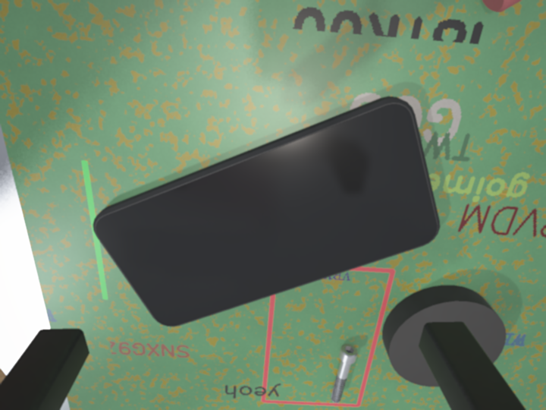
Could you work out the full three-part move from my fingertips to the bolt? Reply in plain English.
Go 4.6 cm right, 9.0 cm down and 6.0 cm forward.
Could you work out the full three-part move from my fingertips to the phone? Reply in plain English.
Go 0.9 cm right, 0.7 cm up and 6.3 cm forward.
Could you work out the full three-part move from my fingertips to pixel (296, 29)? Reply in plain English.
Go 1.7 cm right, 8.1 cm up and 7.2 cm forward.
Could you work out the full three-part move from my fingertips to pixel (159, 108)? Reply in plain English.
Go 3.9 cm left, 5.2 cm up and 7.4 cm forward.
